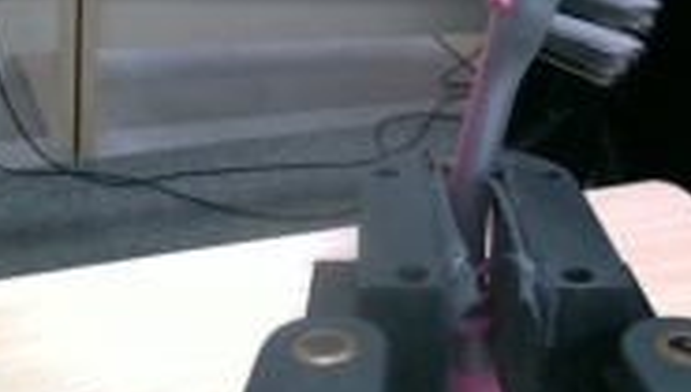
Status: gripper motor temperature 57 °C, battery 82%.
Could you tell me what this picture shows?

A dark gripper holds a pink and grey brush with pale bristles above a light tabletop, with black cables lying on the grey floor behind.

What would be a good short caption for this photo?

A pink and grey brush held between the jaws of a dark gripper.

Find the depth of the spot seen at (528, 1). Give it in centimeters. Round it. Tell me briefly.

Approximately 9 cm.

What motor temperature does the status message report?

57 °C

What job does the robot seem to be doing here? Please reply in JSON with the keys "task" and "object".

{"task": "holding a brush in the gripper", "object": "pink and grey brush with pale bristles"}

